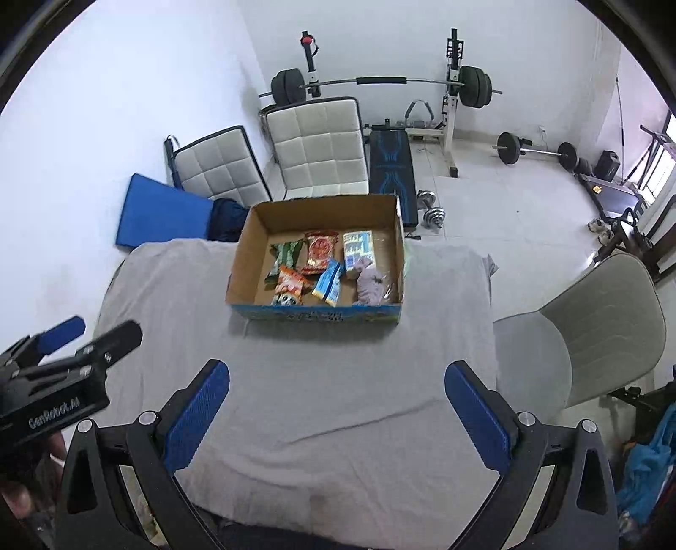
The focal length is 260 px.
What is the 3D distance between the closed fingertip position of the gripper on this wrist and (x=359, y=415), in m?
0.37

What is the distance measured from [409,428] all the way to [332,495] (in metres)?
0.19

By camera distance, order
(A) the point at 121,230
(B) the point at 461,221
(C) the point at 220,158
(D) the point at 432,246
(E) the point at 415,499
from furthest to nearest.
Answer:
(B) the point at 461,221 → (C) the point at 220,158 → (A) the point at 121,230 → (D) the point at 432,246 → (E) the point at 415,499

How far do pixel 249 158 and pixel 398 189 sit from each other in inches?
35.39

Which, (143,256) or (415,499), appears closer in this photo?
(415,499)

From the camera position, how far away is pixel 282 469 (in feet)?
1.34

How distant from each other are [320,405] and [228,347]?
0.24 m

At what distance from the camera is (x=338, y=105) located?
853 millimetres

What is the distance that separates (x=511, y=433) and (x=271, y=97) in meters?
2.29

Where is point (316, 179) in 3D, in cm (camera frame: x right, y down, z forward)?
(-8.4, -51.3, 116.0)

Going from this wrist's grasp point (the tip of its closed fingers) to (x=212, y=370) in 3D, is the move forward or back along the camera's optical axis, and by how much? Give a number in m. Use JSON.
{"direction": "back", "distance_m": 0.029}

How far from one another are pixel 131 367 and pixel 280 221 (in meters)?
0.59

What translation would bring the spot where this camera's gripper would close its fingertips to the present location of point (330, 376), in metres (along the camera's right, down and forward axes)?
(-0.009, 0.133, 0.359)

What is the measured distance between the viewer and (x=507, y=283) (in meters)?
1.25

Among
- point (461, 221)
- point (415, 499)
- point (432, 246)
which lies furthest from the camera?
point (461, 221)

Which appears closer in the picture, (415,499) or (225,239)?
(415,499)

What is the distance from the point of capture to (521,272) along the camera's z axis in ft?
4.13

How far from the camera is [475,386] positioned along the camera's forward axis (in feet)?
0.29

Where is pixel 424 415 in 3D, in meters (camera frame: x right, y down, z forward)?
(0.167, 0.234, 0.423)

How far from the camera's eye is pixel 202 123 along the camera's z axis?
1076 millimetres

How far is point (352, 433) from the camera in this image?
1.411ft

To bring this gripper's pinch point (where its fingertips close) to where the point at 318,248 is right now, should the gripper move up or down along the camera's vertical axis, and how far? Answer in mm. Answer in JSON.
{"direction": "up", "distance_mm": 128}

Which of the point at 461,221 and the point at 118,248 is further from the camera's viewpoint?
the point at 461,221

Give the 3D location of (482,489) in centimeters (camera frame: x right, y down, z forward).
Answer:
(28.0, 38.0, 32.4)

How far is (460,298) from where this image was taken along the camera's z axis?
51.4 centimetres

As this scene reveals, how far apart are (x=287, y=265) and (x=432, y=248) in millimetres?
332

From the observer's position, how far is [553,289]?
1.18 metres
